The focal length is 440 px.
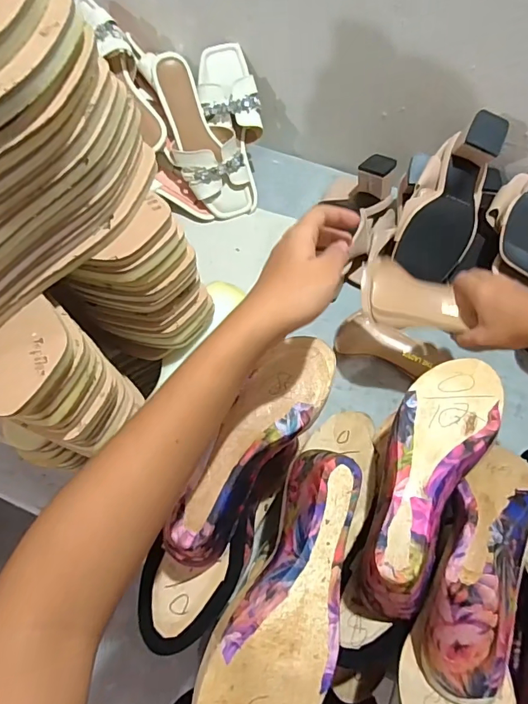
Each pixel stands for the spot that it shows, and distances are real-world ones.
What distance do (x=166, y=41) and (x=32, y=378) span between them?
27.45 inches

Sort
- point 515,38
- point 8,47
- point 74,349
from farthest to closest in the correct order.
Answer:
point 515,38, point 74,349, point 8,47

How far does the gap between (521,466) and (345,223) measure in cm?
28.7

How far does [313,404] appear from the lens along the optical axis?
1.247 ft

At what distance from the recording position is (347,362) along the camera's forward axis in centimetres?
63.7

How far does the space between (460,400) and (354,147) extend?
0.530 metres

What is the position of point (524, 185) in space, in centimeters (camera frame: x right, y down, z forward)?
(37.9, -24.2, 62.2)

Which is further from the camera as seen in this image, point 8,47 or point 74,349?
point 74,349

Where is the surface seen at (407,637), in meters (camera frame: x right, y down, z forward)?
(0.118, 0.234, 0.357)

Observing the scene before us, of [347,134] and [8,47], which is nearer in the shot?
[8,47]

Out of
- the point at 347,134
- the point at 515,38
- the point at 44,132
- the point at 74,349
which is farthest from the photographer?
the point at 347,134

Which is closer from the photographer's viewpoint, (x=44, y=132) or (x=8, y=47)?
(x=8, y=47)

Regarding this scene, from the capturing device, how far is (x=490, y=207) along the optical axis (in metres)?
0.606

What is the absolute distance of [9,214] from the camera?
0.245 meters

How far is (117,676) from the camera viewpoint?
1122 millimetres

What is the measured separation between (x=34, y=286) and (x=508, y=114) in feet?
2.124

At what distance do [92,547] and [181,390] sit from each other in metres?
0.095

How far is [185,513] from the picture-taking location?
34.5cm

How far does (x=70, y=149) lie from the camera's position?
0.255m

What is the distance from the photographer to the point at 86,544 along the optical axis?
0.240 metres

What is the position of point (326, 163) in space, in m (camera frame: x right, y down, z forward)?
(0.111, -0.334, 0.780)

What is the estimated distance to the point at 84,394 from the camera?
1.086 ft

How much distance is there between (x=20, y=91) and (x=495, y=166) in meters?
0.666
